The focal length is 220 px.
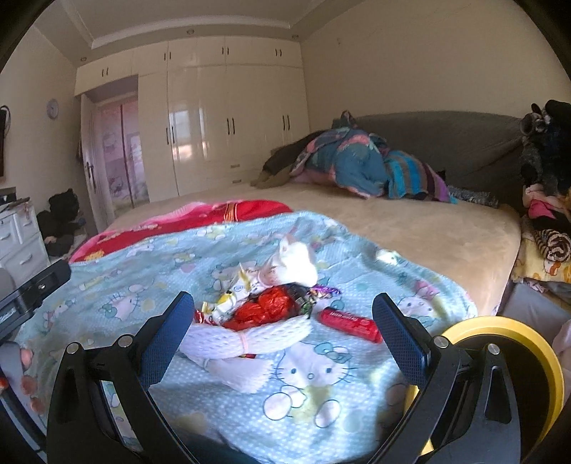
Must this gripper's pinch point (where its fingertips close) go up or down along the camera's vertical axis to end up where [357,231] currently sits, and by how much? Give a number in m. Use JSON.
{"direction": "up", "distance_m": 0.044}

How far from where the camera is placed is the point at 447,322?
0.787 feet

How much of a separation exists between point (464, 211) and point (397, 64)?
1.71 m

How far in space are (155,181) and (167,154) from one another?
0.38 metres

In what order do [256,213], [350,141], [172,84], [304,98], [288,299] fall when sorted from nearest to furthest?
[288,299]
[256,213]
[350,141]
[172,84]
[304,98]

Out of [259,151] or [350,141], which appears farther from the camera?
[259,151]

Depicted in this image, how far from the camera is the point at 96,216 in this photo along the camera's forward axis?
79.98 inches

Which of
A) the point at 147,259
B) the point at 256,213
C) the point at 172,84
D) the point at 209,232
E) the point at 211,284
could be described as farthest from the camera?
the point at 172,84

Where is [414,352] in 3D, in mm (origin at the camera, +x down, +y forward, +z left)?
(46, 65, -51)

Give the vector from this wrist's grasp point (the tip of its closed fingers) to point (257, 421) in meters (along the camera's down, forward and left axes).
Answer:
(0.153, 0.030, 0.028)

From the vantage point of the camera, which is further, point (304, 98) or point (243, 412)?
point (304, 98)

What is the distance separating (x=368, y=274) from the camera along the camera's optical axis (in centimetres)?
38.6

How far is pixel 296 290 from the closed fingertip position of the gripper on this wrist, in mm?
177

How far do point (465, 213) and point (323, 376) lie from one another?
3.164ft

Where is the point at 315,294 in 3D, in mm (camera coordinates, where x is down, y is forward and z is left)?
(98, 345, -51)

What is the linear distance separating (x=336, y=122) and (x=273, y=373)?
2.54 metres

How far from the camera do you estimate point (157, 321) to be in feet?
0.26

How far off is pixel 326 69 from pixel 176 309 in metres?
3.26

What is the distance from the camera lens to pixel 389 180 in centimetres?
106.0

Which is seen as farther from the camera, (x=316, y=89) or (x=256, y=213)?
(x=316, y=89)

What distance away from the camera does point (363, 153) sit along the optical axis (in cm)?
103.7

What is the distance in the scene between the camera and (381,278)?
366 mm

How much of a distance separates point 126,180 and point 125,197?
0.998 feet

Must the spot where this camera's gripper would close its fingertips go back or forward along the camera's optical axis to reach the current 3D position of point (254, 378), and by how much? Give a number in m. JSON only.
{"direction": "forward", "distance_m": 0.054}

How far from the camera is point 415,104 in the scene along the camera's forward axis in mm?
1459

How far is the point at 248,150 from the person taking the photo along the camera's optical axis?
2820 mm

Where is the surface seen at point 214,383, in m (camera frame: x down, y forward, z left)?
(0.175, 0.203, 0.081)
